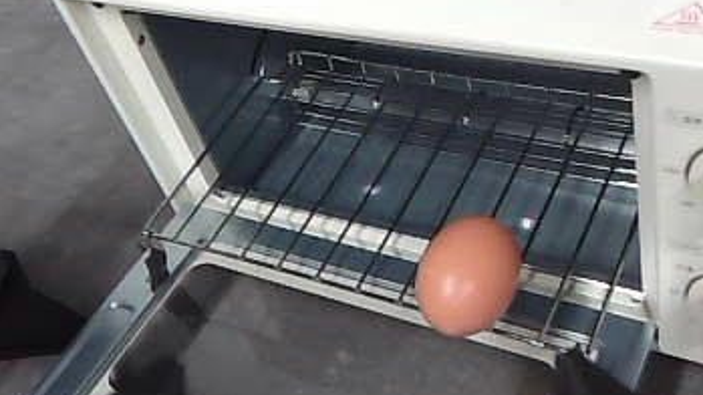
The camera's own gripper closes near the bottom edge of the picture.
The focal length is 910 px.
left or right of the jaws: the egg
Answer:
Right, no doubt.
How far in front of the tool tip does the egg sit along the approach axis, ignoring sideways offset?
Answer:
Roughly 27.0 cm ahead of the tips.
